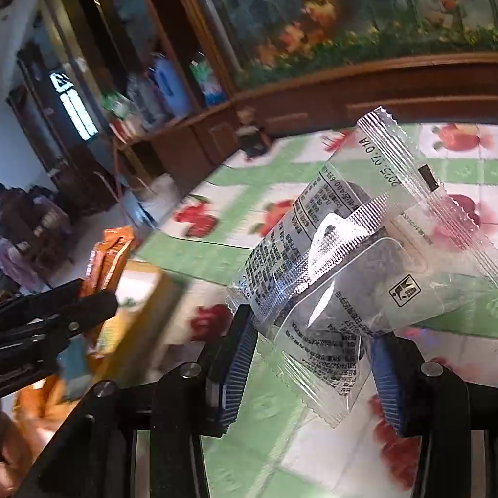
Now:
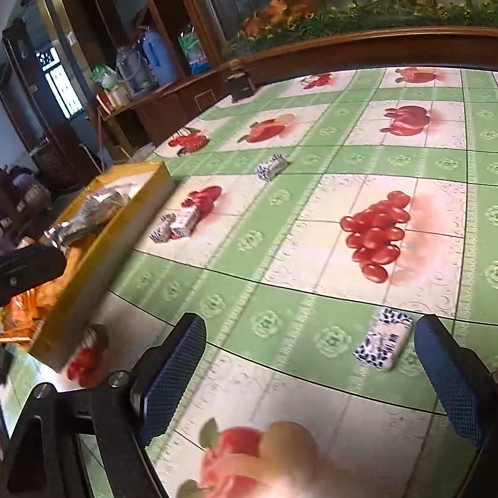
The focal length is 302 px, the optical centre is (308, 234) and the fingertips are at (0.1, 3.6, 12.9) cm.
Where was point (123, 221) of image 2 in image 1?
[130, 340]
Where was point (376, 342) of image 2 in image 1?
out of view
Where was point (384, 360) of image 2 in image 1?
out of view
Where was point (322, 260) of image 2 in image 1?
[347, 451]
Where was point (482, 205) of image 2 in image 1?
out of view
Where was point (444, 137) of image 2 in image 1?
out of view
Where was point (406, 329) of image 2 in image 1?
out of view
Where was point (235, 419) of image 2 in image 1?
out of view
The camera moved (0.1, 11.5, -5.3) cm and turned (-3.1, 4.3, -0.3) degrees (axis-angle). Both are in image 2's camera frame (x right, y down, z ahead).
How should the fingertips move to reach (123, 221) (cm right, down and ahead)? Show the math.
Match in image 1: (130, 340)
Lens distortion: too large to triangulate
Depth ≈ 28.8 cm
Right of the camera ≈ -20.4 cm
Down from the camera ≈ -1.4 cm
Offset = (right, down, depth) − fingertips = (-20.4, -1.4, 28.8) − (0.1, 3.6, 12.9) = (-20.5, -5.0, 15.9) cm
Between the fingers? no
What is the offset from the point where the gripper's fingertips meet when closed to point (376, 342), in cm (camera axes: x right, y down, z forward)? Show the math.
Match in image 1: out of view, so can't triangulate
Depth ≈ 15.0 cm
Right of the camera ≈ 3.6 cm
Down from the camera ≈ 5.7 cm
Offset = (right, down, depth) − fingertips = (3.6, 5.7, 15.0) − (0.1, 3.6, 12.9) = (3.5, 2.1, 2.1) cm
Between the fingers? no
